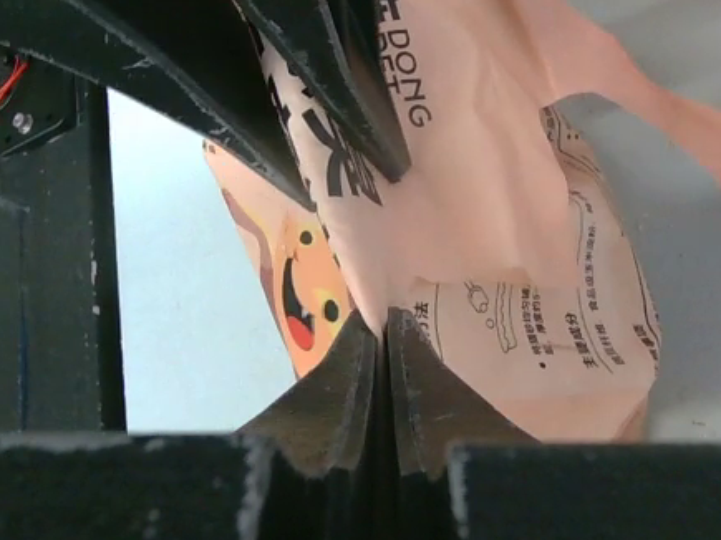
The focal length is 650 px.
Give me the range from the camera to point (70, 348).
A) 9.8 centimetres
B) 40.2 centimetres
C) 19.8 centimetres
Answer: B)
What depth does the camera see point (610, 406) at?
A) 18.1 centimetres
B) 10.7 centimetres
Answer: A)
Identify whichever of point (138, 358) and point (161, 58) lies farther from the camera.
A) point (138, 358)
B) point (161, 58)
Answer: A)
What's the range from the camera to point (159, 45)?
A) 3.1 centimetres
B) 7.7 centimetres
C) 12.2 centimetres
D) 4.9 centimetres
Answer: C)
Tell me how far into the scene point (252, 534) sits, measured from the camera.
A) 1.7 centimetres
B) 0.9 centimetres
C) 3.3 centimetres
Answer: C)
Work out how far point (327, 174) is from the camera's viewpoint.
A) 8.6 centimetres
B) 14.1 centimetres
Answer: B)
